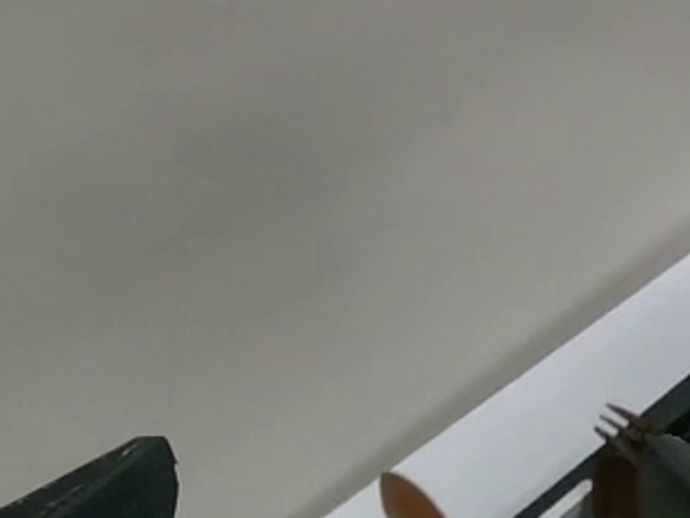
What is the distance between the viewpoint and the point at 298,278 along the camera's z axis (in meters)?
0.507

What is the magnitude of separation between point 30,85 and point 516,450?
15.09 inches

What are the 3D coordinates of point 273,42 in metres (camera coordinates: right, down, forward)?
(-0.033, -0.102, 0.443)

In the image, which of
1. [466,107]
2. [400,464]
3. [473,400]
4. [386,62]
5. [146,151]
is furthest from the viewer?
[473,400]

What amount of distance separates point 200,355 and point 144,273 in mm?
63

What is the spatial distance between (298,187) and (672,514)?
378 millimetres

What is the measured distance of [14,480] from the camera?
0.445 metres

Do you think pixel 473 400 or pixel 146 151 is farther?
pixel 473 400

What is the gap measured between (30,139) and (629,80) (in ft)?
1.334

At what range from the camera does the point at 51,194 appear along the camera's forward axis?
40.5 cm

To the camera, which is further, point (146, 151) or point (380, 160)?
point (380, 160)

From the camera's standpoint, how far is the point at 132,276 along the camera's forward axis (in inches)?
17.47

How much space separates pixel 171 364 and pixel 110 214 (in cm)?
9.3

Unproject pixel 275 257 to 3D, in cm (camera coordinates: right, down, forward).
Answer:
(-3.7, 0.1, 49.2)

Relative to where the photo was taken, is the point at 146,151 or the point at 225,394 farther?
the point at 225,394

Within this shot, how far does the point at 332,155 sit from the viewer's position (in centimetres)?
48.9

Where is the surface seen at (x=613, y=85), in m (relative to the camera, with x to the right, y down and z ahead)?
(0.185, -0.118, 0.610)

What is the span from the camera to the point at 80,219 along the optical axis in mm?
418

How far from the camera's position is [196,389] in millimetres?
492

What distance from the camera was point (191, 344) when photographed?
0.479 metres

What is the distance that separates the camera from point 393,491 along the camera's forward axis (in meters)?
0.359

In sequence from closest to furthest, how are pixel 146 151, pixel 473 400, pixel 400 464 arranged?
pixel 146 151, pixel 400 464, pixel 473 400
